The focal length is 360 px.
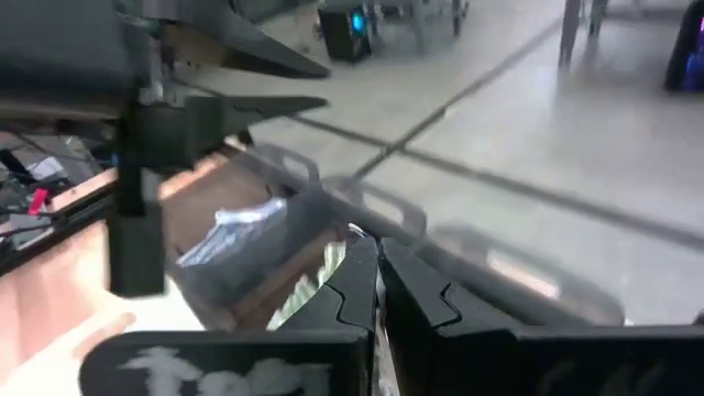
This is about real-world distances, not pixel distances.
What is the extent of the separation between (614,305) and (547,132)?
6.744ft

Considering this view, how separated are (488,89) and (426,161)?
0.927 m

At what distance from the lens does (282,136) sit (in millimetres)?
2650

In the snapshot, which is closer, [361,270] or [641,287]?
[361,270]

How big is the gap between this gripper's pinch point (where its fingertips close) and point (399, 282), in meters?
0.031

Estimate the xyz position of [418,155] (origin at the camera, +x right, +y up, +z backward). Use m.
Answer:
(0.397, 0.229, -2.080)

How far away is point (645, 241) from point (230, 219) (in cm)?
155.1

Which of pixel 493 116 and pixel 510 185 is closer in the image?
pixel 510 185

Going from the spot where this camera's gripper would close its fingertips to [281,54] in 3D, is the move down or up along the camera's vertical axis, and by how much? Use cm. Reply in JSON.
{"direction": "up", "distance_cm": 8.5}

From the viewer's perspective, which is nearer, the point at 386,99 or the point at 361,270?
the point at 361,270

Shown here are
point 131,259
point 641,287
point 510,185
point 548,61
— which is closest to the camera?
point 131,259

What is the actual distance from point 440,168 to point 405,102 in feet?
2.875

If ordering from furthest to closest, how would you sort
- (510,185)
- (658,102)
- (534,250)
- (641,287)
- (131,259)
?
(658,102) > (510,185) > (534,250) > (641,287) > (131,259)

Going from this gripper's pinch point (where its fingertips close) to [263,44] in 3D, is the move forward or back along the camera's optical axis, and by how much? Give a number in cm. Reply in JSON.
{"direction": "forward", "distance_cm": 5.4}

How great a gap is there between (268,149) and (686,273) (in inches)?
58.52

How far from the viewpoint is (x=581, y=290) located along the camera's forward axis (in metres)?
0.238

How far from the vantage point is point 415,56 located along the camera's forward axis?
10.789 ft

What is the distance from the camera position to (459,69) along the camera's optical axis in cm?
286.8

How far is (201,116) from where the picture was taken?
14.6 cm

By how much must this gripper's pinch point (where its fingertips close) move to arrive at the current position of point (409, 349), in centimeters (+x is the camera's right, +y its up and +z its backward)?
(0.2, -1.3, 3.6)

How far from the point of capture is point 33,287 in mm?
488

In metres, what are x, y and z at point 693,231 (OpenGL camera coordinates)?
(1.287, -0.137, -1.327)

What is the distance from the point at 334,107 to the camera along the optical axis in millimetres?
2835

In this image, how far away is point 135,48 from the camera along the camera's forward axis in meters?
0.134

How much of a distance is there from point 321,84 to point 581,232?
254.6cm

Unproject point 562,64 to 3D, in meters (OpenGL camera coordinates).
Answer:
(1.537, 0.945, -2.563)

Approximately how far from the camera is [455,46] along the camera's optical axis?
3.257 meters
